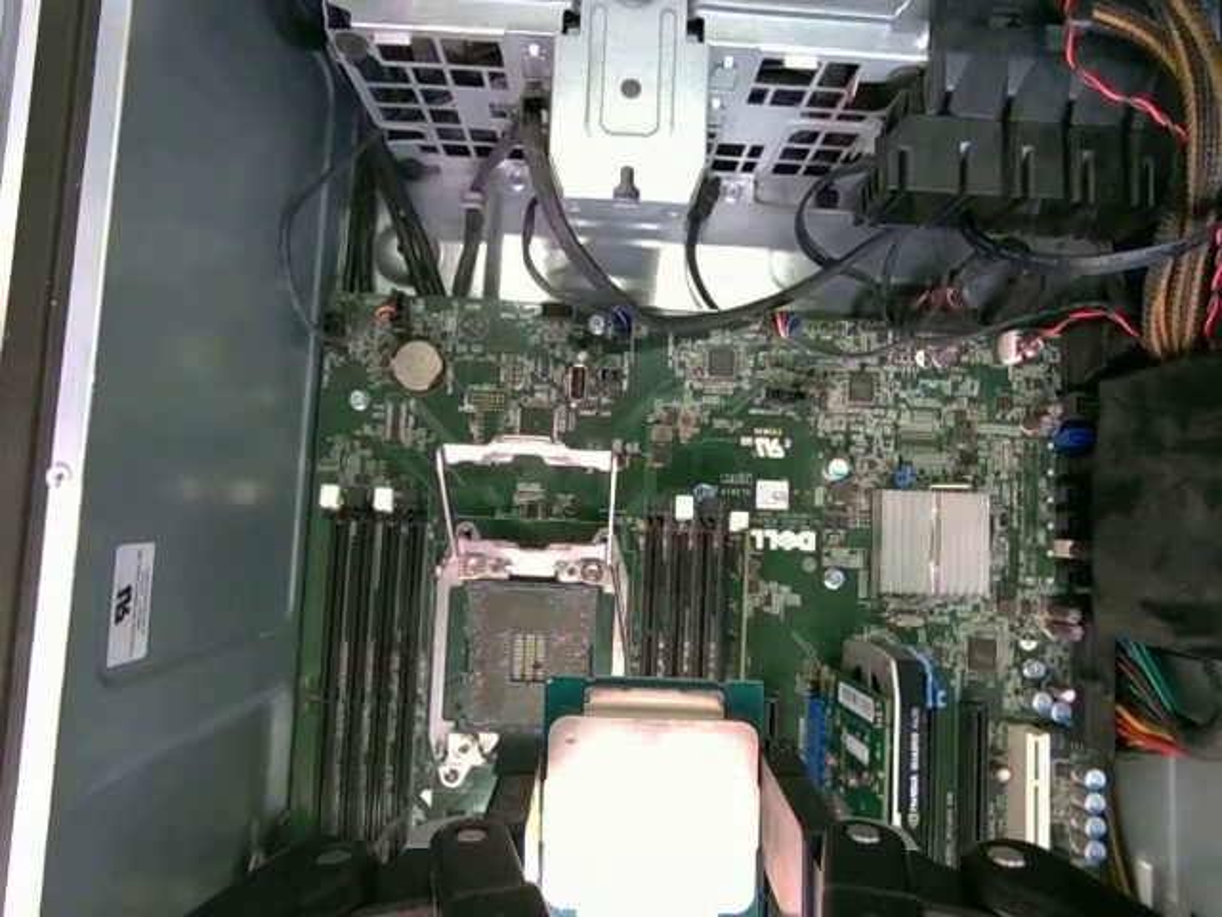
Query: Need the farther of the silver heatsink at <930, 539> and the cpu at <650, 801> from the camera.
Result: silver heatsink
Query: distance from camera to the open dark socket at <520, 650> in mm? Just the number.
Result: 297
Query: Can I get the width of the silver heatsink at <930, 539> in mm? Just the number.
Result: 45
